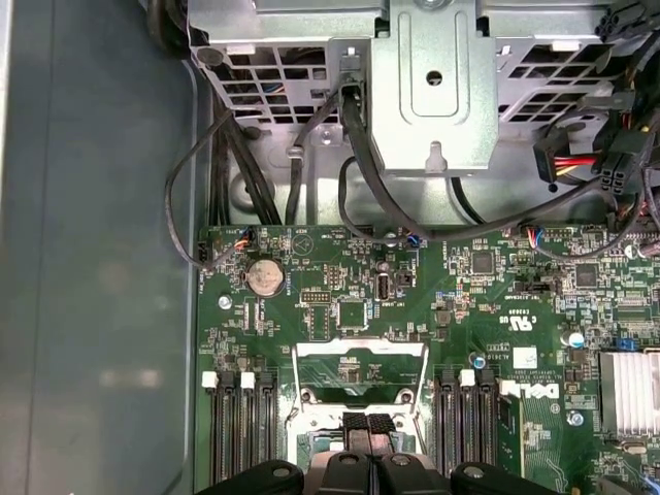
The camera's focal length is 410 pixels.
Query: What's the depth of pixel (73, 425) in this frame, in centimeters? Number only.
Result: 13.0
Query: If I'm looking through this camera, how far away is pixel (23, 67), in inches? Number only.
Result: 4.3
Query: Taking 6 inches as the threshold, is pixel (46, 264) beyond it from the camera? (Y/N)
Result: N
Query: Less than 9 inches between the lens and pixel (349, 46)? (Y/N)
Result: Y
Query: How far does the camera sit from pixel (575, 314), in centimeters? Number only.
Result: 22.7
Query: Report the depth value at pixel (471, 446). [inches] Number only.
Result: 8.7
